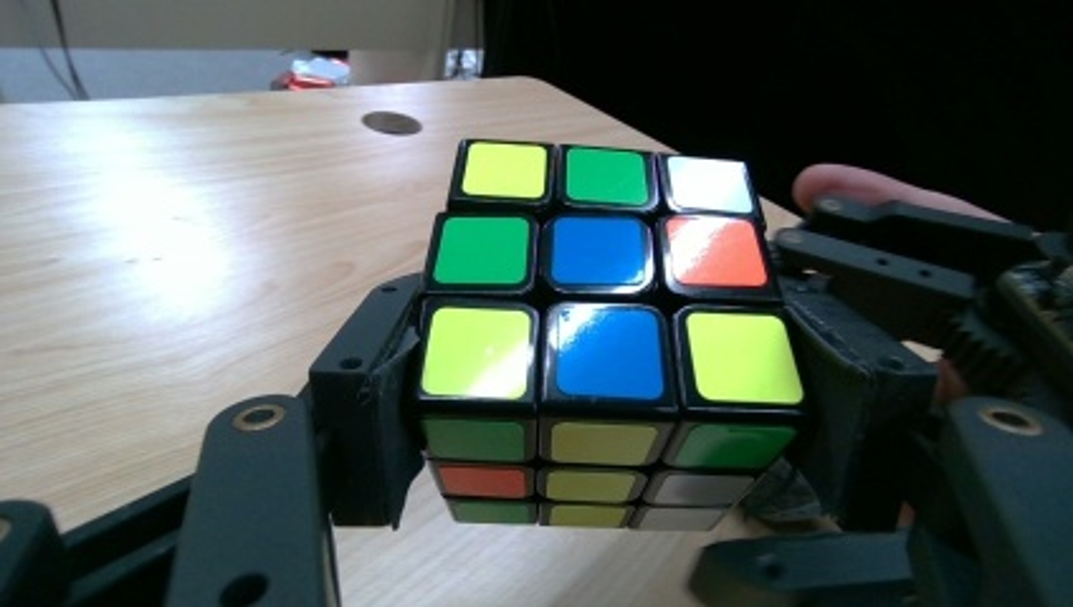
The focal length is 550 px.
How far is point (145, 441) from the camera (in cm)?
19.4
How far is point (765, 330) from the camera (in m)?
0.084
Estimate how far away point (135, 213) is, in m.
0.294
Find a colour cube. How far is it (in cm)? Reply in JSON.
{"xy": [608, 393], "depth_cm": 7.8}
